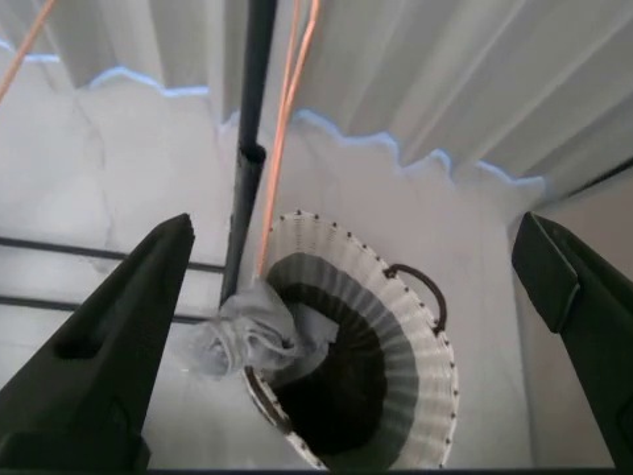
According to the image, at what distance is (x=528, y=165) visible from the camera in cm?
138.5

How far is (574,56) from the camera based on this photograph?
0.940m

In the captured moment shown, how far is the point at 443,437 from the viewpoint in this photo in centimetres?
70.6

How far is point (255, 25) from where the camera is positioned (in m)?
0.315

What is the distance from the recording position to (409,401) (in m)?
0.860

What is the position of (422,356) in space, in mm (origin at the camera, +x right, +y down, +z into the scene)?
(205, 231, 826)

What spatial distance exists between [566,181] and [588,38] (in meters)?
0.598

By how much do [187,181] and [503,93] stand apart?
2.928ft

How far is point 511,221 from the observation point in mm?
1451

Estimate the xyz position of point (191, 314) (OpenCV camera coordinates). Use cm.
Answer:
(-32.3, 19.9, 110.4)

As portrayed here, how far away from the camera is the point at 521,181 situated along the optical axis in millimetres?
1504

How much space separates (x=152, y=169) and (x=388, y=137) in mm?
749

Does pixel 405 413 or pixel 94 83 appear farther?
pixel 94 83

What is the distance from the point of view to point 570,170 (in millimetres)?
1350

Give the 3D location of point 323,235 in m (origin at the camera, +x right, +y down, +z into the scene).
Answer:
(0.013, -0.005, 0.830)

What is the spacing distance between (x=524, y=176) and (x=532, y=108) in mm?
424

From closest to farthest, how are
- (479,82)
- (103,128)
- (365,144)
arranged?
(479,82), (103,128), (365,144)

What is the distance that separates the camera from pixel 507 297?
133.6 centimetres

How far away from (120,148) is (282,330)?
84.9 centimetres

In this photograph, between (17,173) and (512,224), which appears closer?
(17,173)

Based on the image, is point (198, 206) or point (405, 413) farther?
point (198, 206)

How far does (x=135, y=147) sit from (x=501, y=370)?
4.112 ft

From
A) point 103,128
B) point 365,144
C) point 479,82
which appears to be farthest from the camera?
point 365,144
